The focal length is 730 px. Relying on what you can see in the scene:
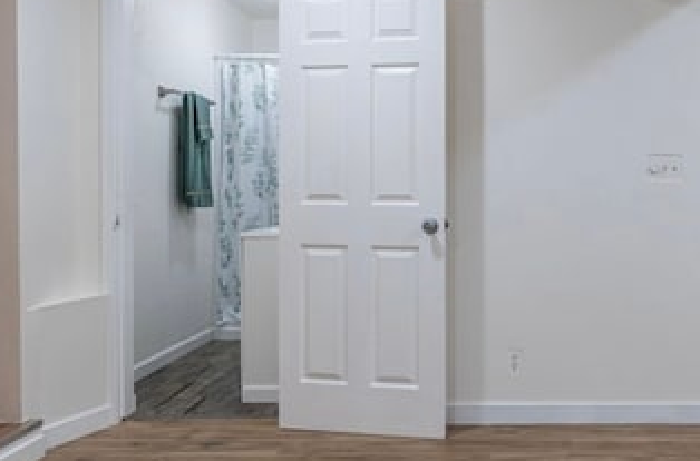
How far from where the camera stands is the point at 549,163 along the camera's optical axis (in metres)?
3.28

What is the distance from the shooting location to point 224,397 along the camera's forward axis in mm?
4092

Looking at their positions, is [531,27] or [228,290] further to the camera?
[228,290]

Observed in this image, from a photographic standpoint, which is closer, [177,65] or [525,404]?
[525,404]

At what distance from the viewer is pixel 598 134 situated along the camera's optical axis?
322 centimetres

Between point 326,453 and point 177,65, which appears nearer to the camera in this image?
point 326,453

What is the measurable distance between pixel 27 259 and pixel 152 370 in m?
1.58

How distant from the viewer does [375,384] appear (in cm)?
333

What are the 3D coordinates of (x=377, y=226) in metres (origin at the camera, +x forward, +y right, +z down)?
(3.30, 0.14, -0.02)

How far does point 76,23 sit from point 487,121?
1951 mm

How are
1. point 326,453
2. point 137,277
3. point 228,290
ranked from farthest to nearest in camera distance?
1. point 228,290
2. point 137,277
3. point 326,453

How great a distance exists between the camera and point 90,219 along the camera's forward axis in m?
3.70

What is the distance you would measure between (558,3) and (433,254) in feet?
4.28

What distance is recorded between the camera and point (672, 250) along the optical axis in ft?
10.5

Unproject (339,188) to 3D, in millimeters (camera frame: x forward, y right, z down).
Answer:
(3363, -28, -195)

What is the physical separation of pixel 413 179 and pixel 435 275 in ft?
1.43

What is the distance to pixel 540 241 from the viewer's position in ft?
10.9

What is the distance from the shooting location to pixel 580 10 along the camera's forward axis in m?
3.21

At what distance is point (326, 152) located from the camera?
11.1 feet

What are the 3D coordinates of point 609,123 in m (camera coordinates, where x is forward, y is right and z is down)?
(3.21, 1.21, -0.50)

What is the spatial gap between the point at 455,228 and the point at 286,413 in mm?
1145

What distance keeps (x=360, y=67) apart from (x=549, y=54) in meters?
0.88

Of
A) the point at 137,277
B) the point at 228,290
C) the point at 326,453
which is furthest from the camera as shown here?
the point at 228,290
